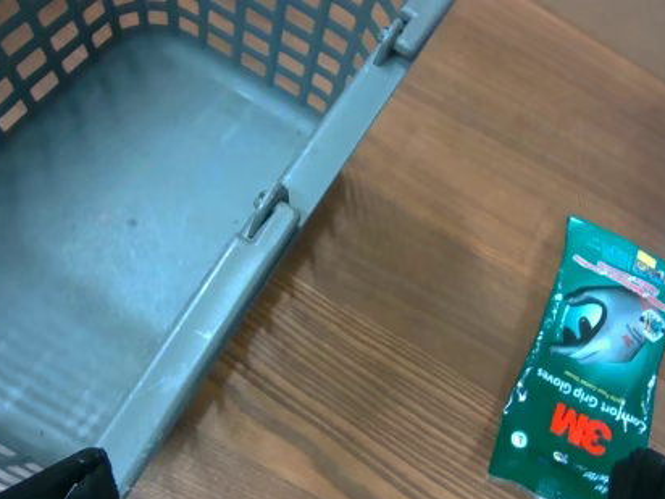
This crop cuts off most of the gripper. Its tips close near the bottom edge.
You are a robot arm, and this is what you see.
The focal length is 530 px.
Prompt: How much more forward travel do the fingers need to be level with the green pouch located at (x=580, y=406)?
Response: Still 0.309 meters.

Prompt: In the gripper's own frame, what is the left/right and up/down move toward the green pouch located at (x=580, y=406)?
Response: It's 0.189 meters to the right and 0.228 meters down in the gripper's frame.

